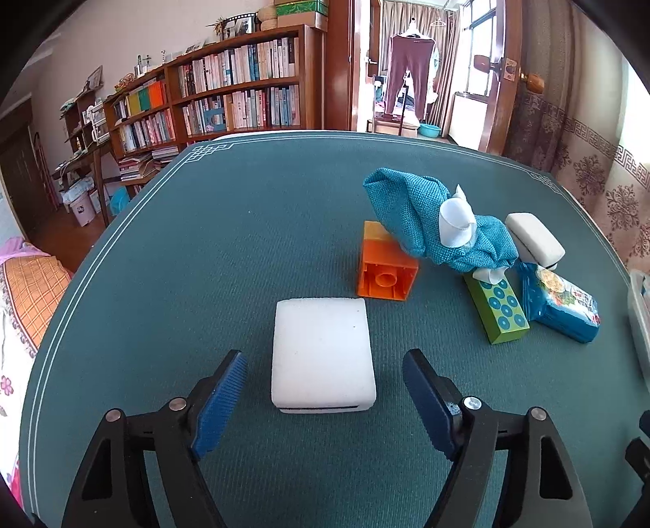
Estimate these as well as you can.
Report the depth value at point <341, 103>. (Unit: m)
1.008 m, roughly.
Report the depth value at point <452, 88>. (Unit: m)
2.582 m, roughly.
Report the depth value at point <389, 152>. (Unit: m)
0.314 m, roughly.
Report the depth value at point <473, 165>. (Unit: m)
0.313 m, roughly.
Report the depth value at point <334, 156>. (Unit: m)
0.299 m, roughly.
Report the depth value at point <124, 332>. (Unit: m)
0.137 m, roughly.
